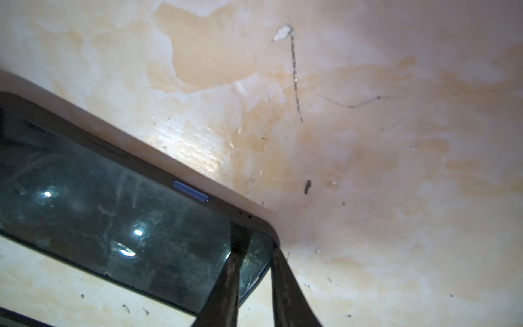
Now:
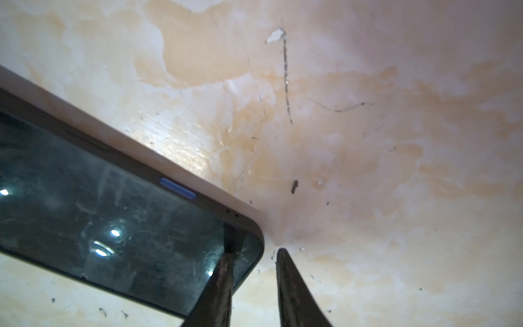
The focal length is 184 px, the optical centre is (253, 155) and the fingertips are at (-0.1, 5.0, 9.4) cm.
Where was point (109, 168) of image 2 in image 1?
[125, 173]
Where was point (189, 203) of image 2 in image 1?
[201, 205]
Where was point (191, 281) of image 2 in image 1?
[206, 281]
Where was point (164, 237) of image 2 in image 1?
[179, 238]
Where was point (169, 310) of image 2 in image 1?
[186, 309]
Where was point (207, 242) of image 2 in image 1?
[220, 243]
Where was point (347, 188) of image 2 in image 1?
[364, 187]
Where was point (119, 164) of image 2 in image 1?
[134, 169]
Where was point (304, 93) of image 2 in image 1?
[314, 90]
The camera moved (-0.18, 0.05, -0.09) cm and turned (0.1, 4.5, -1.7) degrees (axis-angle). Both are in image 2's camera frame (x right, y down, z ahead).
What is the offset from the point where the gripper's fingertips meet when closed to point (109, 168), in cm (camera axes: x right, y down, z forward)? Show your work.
In image 1: (125, 173)
Lens distortion: small
With the camera's turn undone = (125, 173) rotated by (-0.1, -4.5, 1.7) degrees = (102, 170)
Disparity in x = 102 - 109 = -7 px, too small to triangulate
Estimated depth ~ 7.8 cm
Right of the camera = (x - centre x) * depth / focal length = (109 - 253) * 7.8 / 184 = -6.1 cm
Down from the camera = (y - centre y) * depth / focal length = (168 - 155) * 7.8 / 184 = 0.6 cm
Offset = (right, down, depth) - fingertips = (-6.1, 0.6, 7.8) - (-0.1, 5.0, 9.4) = (-6.0, -4.4, -1.6) cm
Is that point where the fingertips would close? no
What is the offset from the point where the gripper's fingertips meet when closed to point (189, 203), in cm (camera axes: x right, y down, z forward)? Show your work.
In image 1: (201, 205)
Lens distortion: small
With the camera's turn undone = (201, 205) rotated by (-0.1, -4.5, 1.7) degrees = (183, 205)
Disparity in x = 183 - 189 = -6 px, too small to triangulate
Estimated depth ~ 8.6 cm
Right of the camera = (x - centre x) * depth / focal length = (189 - 253) * 8.6 / 184 = -3.0 cm
Down from the camera = (y - centre y) * depth / focal length = (203 - 155) * 8.6 / 184 = 2.2 cm
Offset = (right, down, depth) - fingertips = (-3.0, 2.2, 8.6) - (-0.1, 5.0, 9.4) = (-2.9, -2.8, -0.8) cm
Is that point where the fingertips would close? no
